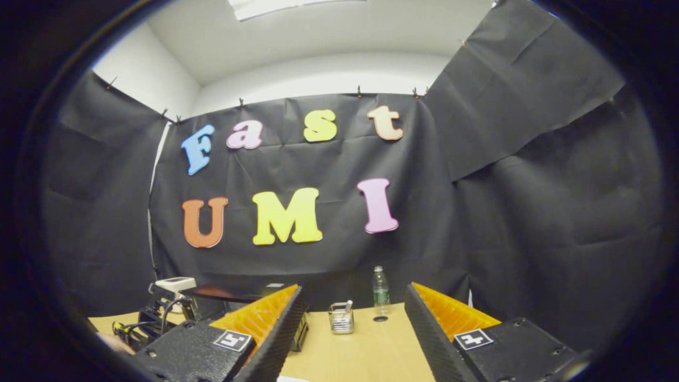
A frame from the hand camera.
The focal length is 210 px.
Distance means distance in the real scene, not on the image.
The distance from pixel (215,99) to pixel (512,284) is 120.4 in.
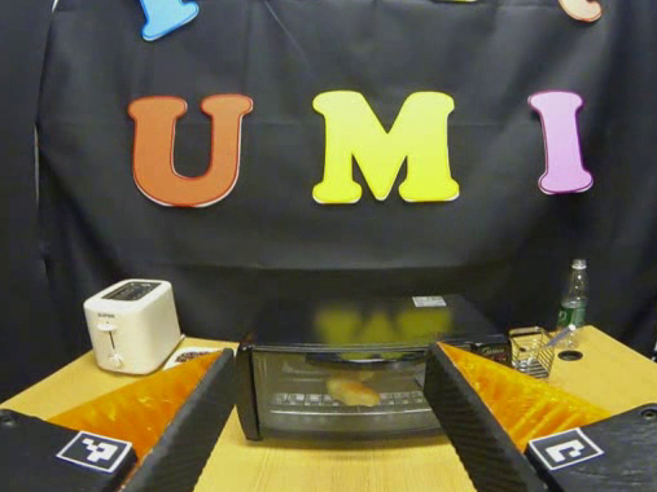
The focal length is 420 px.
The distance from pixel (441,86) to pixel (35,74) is 39.8 in.
